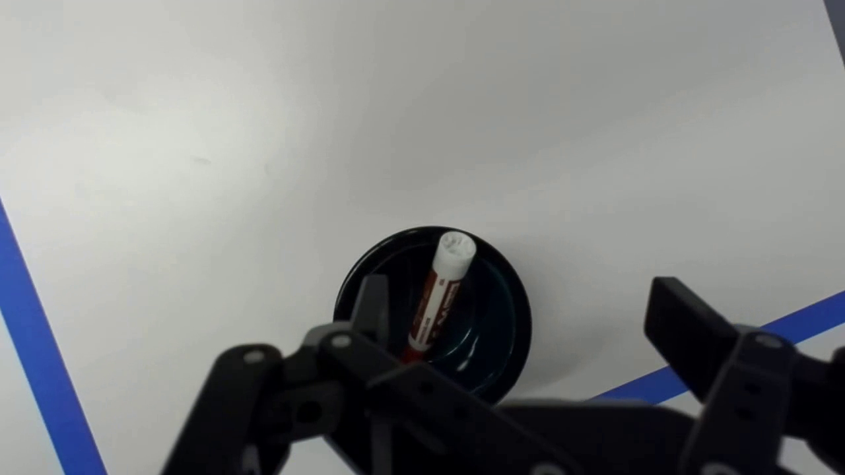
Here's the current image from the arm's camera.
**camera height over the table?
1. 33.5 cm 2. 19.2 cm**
1.

